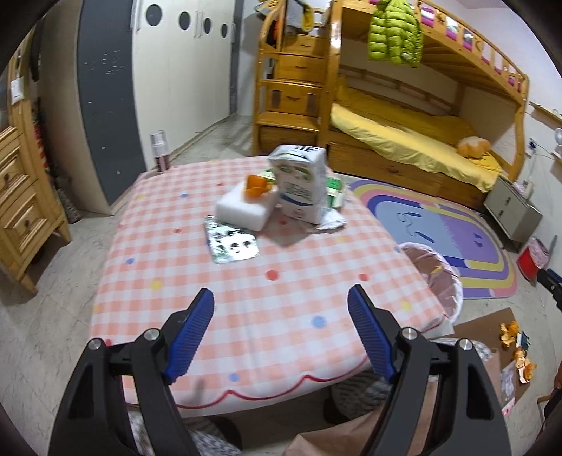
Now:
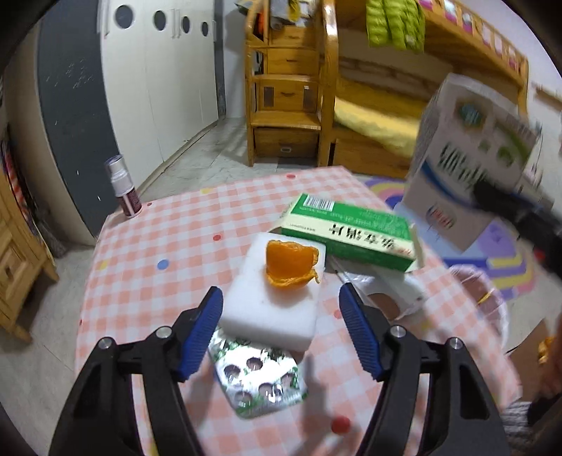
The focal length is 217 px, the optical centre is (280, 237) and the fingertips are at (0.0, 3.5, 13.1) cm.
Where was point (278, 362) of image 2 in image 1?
[243, 234]
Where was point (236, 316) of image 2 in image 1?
[224, 204]
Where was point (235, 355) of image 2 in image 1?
[221, 229]
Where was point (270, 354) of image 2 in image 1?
[240, 230]
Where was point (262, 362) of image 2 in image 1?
[234, 233]
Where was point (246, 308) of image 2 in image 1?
[230, 202]
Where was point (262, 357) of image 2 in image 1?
[235, 231]
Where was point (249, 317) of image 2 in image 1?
[231, 205]
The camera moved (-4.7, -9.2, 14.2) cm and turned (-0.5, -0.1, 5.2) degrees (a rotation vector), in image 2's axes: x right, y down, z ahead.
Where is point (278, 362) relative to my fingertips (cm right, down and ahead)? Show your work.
In image 1: (243, 234)
Lens distortion: too large to triangulate
Depth by eye ≈ 13.9 cm
Right of the camera ≈ -0.1 cm
Down from the camera ≈ 9.1 cm
Offset = (right, down, depth) - fingertips = (-0.1, 9.1, 13.9) - (0.0, 3.5, 13.1) = (-0.1, 5.6, 0.8) cm
Is that point where the fingertips would close? no
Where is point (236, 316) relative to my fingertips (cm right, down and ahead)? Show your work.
In image 1: (224, 204)
Lens distortion: small
With the camera's turn undone = (224, 204) rotated by (0.5, 0.1, -5.2) degrees = (221, 207)
Shift in y = 207 - 316 = -109 px
Pixels from centre = 207 - 237 = -30 px
Depth = (focal length · move down - pixels from centre · move ahead) / shift = (217 · (-9.2) - (-30) · 14.2) / (-109) = (-1996.4 - (-426)) / (-109) = -1570.4 / (-109) = 14.4 cm
Right of the camera ≈ -3.1 cm
Down from the camera ≈ 5.7 cm
Offset = (right, down, depth) - fingertips = (-3.1, 5.7, 14.4) - (0.0, 3.5, 13.1) = (-3.1, 2.2, 1.3) cm
Is that point where the fingertips would close? no
